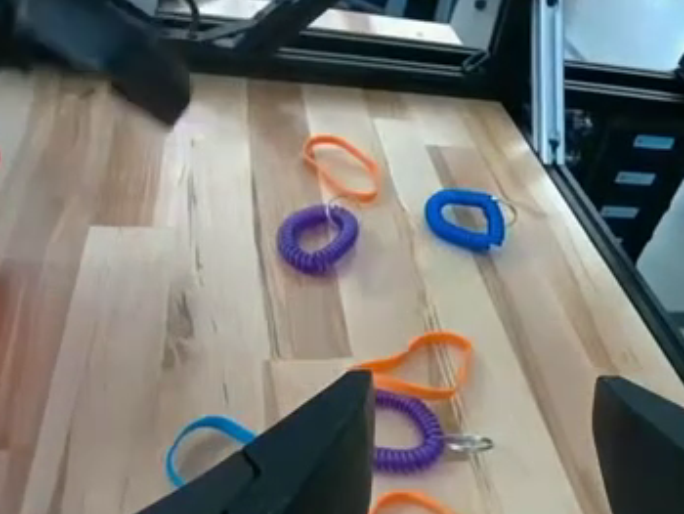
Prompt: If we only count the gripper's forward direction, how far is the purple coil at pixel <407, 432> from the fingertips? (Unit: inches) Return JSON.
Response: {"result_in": 6.1}

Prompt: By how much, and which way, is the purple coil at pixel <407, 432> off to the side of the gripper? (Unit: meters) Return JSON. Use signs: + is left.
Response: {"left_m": 0.020}

